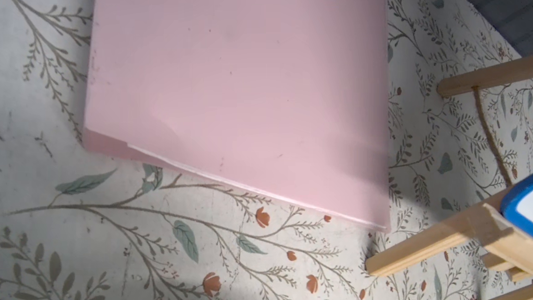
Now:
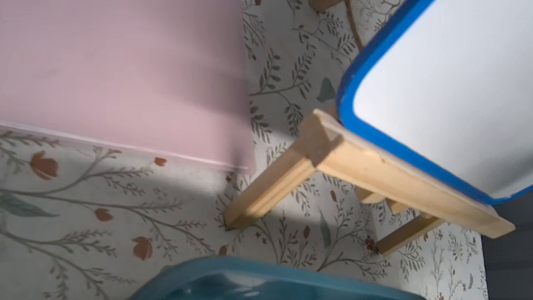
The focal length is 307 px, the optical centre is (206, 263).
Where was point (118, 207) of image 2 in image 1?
[300, 250]
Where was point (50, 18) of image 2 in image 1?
[282, 118]
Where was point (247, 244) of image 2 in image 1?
[379, 290]
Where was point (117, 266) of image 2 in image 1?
[296, 295]
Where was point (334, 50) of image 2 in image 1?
[453, 128]
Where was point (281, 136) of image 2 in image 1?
[409, 201]
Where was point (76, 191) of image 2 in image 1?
[278, 237]
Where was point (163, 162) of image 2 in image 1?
[329, 219]
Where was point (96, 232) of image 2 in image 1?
[286, 268]
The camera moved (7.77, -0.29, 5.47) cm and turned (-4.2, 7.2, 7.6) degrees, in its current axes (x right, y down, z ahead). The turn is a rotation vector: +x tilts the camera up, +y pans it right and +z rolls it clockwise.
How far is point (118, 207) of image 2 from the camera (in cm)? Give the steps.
Match in image 1: (300, 250)
Lens distortion: small
Corrected for the turn = (300, 250) rotated by (4.2, -7.2, -7.6) degrees = (256, 219)
Disparity in x = 256 - 118 = 138 px
Pixels from centre = 256 - 206 = 50 px
Depth = (focal length * move right - pixels from centre * move ahead) / disparity = (307 * 7.77 - 50 * 5.47) / 138 = (2385.39 - 273.5) / 138 = 2111.89 / 138 = 15.3 cm
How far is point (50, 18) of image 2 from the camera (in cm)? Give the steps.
Match in image 1: (282, 118)
Lens distortion: small, but non-square pixels can throw off triangulation
Depth by eye ~ 13.1 cm
